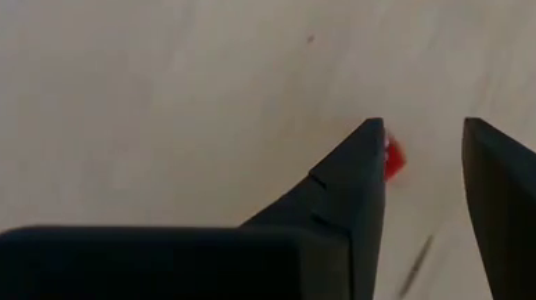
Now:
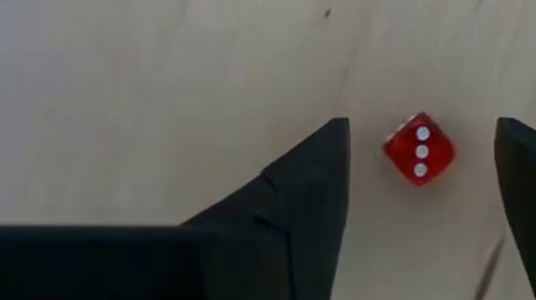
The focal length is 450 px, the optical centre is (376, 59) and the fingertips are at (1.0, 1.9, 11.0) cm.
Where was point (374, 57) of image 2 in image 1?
[346, 76]
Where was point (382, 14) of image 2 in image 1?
[355, 42]
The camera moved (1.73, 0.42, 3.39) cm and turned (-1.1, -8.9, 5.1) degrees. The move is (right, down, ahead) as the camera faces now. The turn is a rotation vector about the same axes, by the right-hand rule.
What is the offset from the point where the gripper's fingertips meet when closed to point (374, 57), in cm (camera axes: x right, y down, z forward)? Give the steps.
In image 1: (346, 76)
Lens distortion: small
Corrected for the turn = (346, 76) rotated by (1.1, 8.9, -5.1) degrees = (417, 67)
Disparity in x = 417 - 374 = 43 px
Pixels from centre = 417 - 376 = 41 px
Depth = (focal length · move right - pixels from centre · move ahead) / disparity = (450 · 1.73 - 41 · 3.39) / 43 = (778.5 - 138.99) / 43 = 639.51 / 43 = 14.9 cm
Right of the camera = (x - centre x) · depth / focal length = (374 - 376) · 14.9 / 450 = -0.1 cm
Down from the camera = (y - centre y) · depth / focal length = (57 - 59) · 14.9 / 450 = -0.1 cm
From the fingertips = (right, down, depth) - fingertips = (-0.1, -0.1, 14.9) - (1.0, 1.9, 11.0) = (-1.1, -2.0, 3.9) cm
Would the fingertips close on that exact spot? no
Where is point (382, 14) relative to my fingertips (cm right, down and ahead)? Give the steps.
In image 1: (355, 42)
Lens distortion: small
Corrected for the turn = (355, 42) rotated by (1.1, 8.9, -5.1) degrees = (423, 32)
Disparity in x = 423 - 382 = 41 px
Pixels from centre = 423 - 376 = 47 px
Depth = (focal length · move right - pixels from centre · move ahead) / disparity = (450 · 1.73 - 47 · 3.39) / 41 = (778.5 - 159.33) / 41 = 619.17 / 41 = 15.1 cm
Right of the camera = (x - centre x) · depth / focal length = (382 - 376) · 15.1 / 450 = 0.2 cm
Down from the camera = (y - centre y) · depth / focal length = (14 - 59) · 15.1 / 450 = -1.5 cm
From the fingertips = (right, down, depth) - fingertips = (0.2, -1.5, 15.1) - (1.0, 1.9, 11.0) = (-0.8, -3.4, 4.1) cm
Would the fingertips close on that exact spot? no
